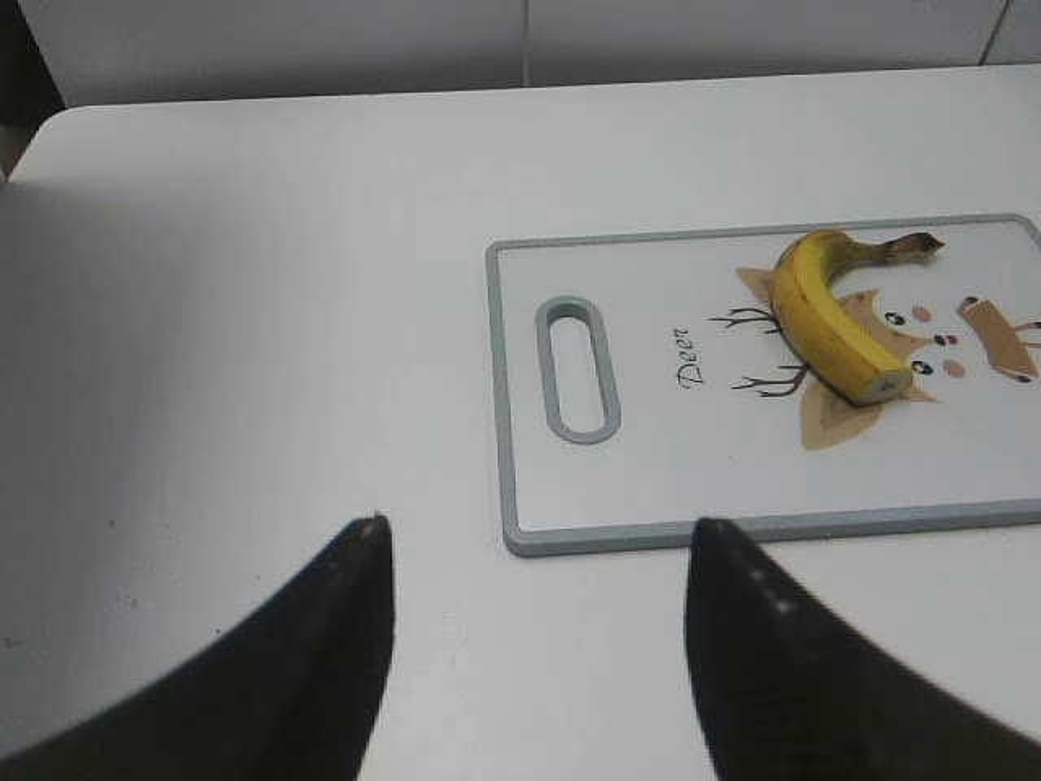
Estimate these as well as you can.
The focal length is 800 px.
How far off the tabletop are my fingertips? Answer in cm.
The tips are 24.1cm up.
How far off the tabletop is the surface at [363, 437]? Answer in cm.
It's 0.0cm up.
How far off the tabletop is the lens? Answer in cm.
It's 35.2cm up.
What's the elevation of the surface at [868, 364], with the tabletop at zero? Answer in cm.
It's 3.4cm up.
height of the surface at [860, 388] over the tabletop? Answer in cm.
It's 2.2cm up.
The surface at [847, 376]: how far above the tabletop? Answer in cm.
Its height is 2.4cm.
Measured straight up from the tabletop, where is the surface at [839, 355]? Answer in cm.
Its height is 3.0cm.
